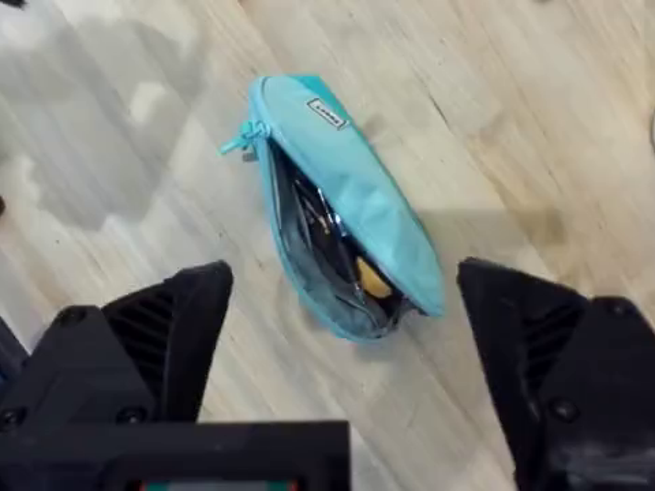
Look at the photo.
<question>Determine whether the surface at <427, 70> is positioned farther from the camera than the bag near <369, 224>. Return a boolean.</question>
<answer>True</answer>
